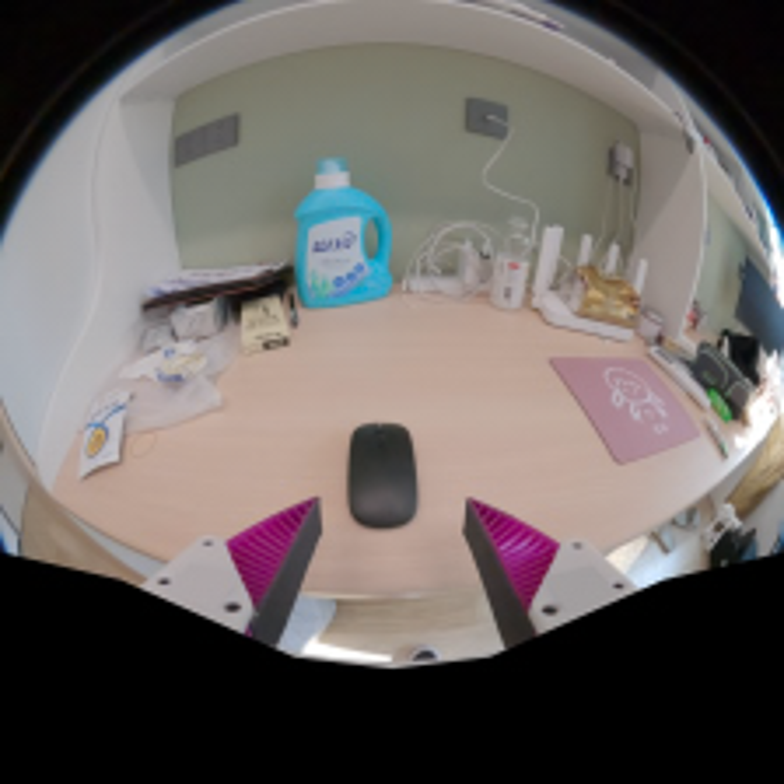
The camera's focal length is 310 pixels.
Query: For an observer opposite the camera and looking at it, does the white router at <547, 302> appear to the left of the blue detergent bottle at <334, 267>?
Result: yes
Query: Which side of the black mouse at <383, 474>, left or right, should a spoon go if it must sit between the black mouse at <383, 474> and the white router at <547, 302> in the picture?
Result: right
Query: If the camera faces along -z, as in OpenGL, which would have the smaller z coordinate, the blue detergent bottle at <334, 267> or the black mouse at <383, 474>?
Result: the blue detergent bottle
Query: Would the camera flash's light be weaker by the time it reached the white router at <547, 302> than at the black mouse at <383, 474>?
Result: yes
Query: Sweeping your gaze up the frame from its lower edge, which would you notice first, the black mouse at <383, 474> or the white router at <547, 302>?
Result: the black mouse
